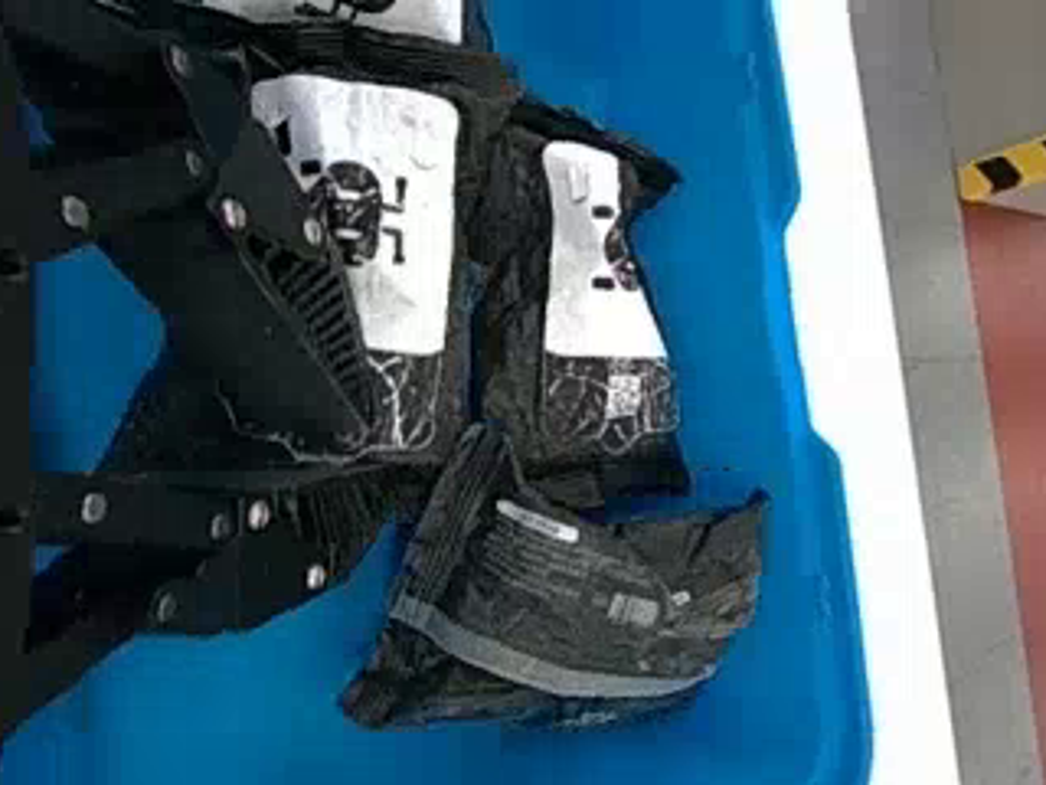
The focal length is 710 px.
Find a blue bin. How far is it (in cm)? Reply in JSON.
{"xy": [688, 67], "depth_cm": 25.7}
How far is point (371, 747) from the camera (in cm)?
24.0
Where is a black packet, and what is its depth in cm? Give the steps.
Pixel: (576, 374)
Opposite edges: (572, 114), (585, 506)
Apparent size = √((585 − 572)² + (506 − 114)²) = 392 px
Real size ≈ 13.3 cm
Distance = focal length × real size ÷ apparent size = 710 × 13.3 ÷ 392 = 24.1 cm
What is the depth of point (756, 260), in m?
0.24
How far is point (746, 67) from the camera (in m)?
0.24
